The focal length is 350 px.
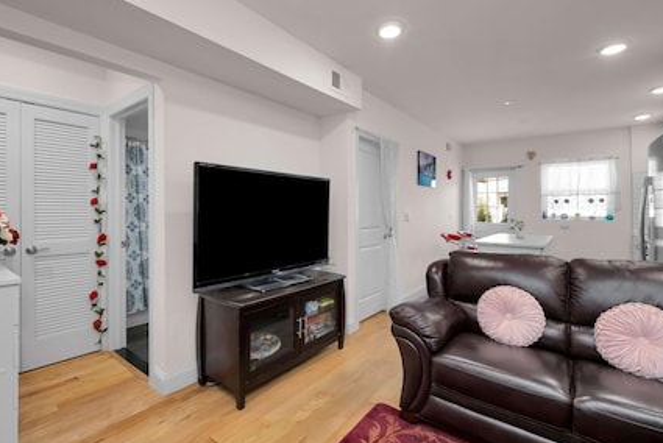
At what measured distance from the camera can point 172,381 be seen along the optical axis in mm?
2297

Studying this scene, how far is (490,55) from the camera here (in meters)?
3.17

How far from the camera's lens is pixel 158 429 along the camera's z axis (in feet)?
6.20

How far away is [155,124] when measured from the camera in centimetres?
239

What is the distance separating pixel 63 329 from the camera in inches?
108

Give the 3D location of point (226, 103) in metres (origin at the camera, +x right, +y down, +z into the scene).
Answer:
(-0.81, -0.88, 2.80)

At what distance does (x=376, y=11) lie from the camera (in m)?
2.47

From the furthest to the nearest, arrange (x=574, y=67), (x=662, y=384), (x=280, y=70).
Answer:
(x=574, y=67), (x=280, y=70), (x=662, y=384)

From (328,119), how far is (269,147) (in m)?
0.82

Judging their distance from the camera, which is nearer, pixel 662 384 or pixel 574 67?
pixel 662 384

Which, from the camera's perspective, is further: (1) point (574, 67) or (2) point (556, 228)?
(2) point (556, 228)

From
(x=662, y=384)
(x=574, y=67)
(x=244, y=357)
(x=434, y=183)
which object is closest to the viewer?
(x=662, y=384)

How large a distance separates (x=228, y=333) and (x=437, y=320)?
1.31m

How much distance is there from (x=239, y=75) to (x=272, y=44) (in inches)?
12.5

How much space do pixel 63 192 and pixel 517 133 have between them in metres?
6.19

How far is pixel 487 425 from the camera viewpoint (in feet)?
5.55

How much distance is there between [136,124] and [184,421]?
2718 mm

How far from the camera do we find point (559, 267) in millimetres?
2166

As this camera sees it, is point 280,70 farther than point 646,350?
Yes

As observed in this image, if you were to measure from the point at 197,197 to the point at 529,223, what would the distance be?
230 inches

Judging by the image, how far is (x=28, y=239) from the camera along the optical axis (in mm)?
2600

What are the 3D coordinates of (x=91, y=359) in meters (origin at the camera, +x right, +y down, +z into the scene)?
(-2.02, 1.17, 2.78)

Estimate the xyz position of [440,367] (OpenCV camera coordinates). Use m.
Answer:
(0.58, 0.80, 1.84)
